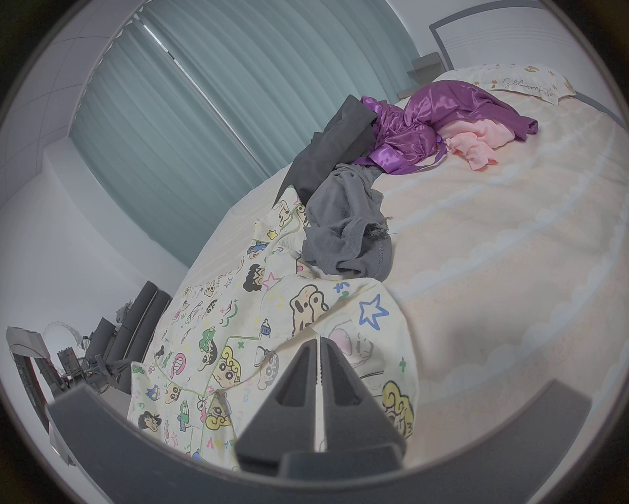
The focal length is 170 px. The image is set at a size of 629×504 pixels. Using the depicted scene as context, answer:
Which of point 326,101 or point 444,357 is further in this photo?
point 326,101

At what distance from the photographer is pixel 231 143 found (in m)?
1.138

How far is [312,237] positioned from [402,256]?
0.089 m

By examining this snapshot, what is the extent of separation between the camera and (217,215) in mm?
1580

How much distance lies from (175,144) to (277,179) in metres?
1.184

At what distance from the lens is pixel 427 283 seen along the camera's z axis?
0.119 meters

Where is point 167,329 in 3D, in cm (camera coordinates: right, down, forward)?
(-40.5, 21.3, 35.1)

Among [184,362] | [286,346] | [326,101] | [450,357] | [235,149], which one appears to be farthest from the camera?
[235,149]

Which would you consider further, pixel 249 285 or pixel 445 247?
pixel 249 285

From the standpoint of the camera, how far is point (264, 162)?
4.177ft

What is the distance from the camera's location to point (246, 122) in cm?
105.2

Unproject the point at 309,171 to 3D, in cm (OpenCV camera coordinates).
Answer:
(-0.7, -13.2, 26.0)

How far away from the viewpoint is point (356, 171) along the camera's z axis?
0.230 metres

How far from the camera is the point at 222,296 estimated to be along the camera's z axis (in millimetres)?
274

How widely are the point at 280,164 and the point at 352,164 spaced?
1237 millimetres

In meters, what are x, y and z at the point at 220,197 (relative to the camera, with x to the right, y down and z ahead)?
(-0.885, -0.520, 1.448)

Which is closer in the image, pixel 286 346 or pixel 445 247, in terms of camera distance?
pixel 445 247

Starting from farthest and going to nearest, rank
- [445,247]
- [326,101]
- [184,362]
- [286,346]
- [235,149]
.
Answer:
[235,149], [326,101], [184,362], [286,346], [445,247]

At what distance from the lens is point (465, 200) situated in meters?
0.139

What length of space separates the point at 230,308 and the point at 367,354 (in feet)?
0.615

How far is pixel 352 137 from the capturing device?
0.242 meters

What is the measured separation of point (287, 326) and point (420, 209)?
18.6 centimetres

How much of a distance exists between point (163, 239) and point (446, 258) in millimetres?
2491
